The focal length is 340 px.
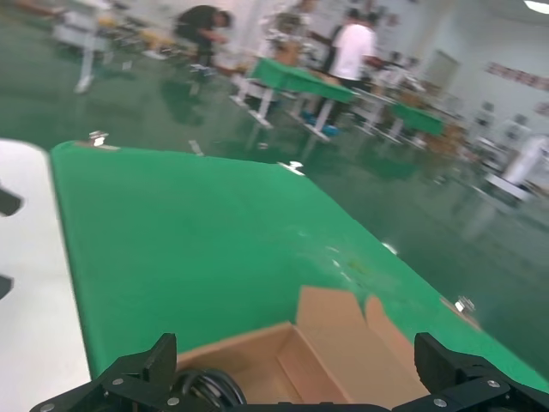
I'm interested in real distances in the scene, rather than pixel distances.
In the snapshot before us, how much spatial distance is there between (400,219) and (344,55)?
1.948m

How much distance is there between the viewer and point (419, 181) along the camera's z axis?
3.980m

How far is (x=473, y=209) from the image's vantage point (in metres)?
3.725

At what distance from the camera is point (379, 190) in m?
3.295

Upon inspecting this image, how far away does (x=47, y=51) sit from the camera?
124.71 inches

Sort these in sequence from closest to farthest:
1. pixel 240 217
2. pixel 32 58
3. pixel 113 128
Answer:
pixel 240 217
pixel 113 128
pixel 32 58

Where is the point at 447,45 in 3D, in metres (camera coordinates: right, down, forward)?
(2.513, -2.394, 4.886)

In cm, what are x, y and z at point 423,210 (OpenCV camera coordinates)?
(141.5, 2.6, 322.5)

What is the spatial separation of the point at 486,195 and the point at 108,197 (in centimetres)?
487.0

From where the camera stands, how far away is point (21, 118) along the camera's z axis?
1.902 meters

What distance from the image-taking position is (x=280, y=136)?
3567mm

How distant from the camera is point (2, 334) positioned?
0.977 ft

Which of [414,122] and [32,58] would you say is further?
[414,122]

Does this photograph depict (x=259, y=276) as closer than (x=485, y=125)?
Yes

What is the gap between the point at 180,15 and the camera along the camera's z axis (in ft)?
12.944

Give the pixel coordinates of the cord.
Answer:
(202,389)

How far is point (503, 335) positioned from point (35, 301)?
2.191 meters

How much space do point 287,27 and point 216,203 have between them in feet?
13.178
